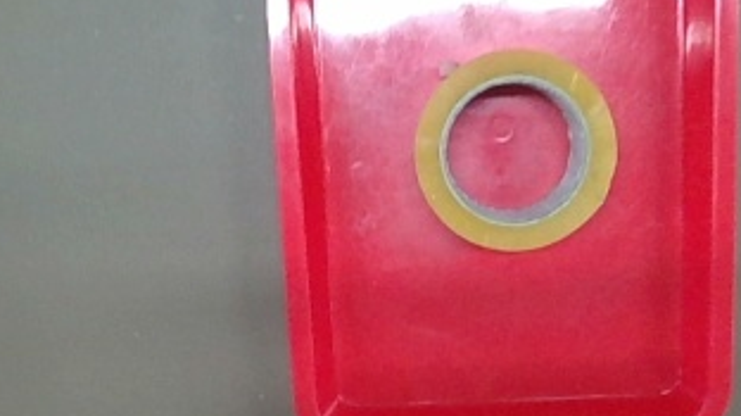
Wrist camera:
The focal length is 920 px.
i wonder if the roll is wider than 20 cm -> nope
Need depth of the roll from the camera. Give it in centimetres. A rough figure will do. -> 53
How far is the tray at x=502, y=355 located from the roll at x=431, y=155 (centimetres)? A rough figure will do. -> 14
